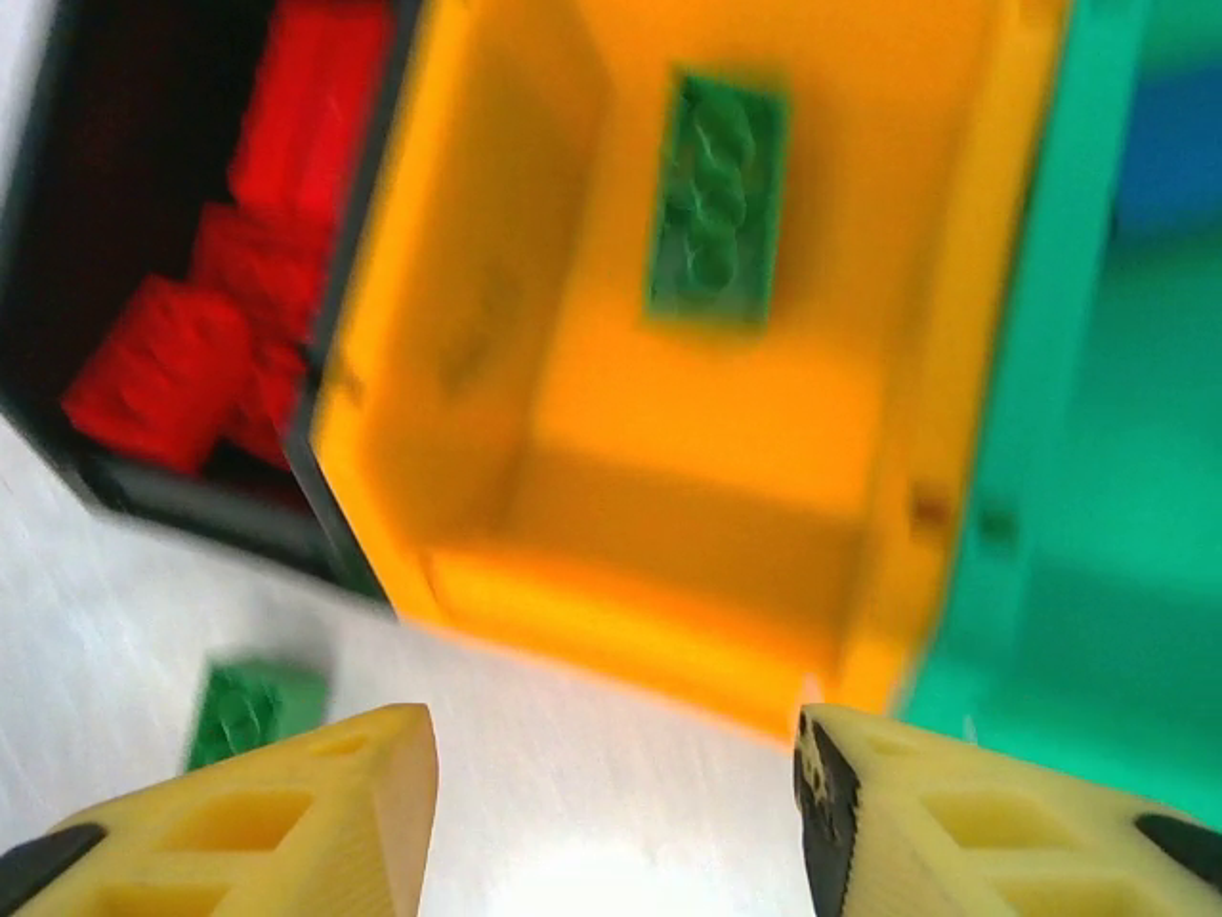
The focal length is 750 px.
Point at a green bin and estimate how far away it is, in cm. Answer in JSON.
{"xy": [1127, 497], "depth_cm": 17.7}
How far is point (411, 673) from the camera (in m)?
0.234
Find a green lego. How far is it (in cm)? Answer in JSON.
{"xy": [716, 191], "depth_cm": 19.3}
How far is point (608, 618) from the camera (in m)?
0.169
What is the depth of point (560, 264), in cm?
21.8
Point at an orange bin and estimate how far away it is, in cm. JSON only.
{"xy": [573, 574], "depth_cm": 18.9}
